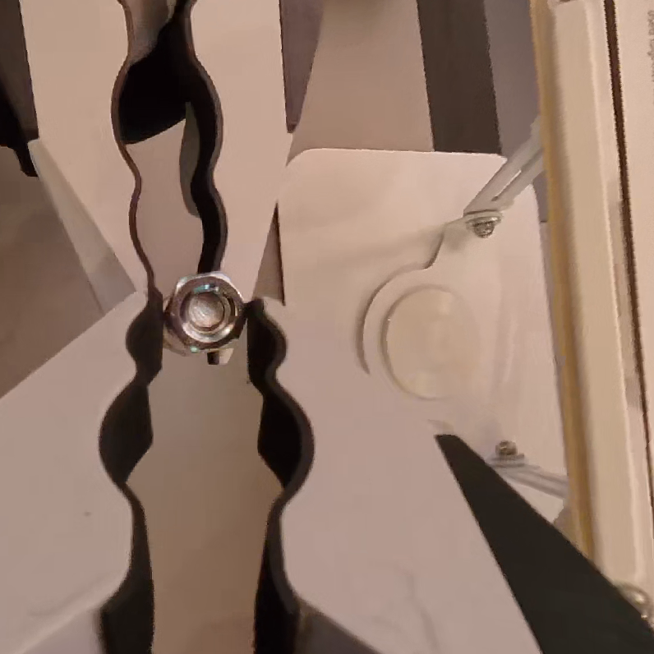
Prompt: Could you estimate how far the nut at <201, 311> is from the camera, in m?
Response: approx. 0.145 m

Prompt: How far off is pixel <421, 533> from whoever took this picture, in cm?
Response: approx. 8.1 cm

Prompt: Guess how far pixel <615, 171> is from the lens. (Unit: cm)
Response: approx. 23.2 cm

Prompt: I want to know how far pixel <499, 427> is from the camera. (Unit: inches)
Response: approx. 16.0 in

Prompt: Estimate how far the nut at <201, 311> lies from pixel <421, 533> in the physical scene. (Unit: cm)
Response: approx. 8.0 cm

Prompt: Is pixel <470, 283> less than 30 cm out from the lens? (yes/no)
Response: no

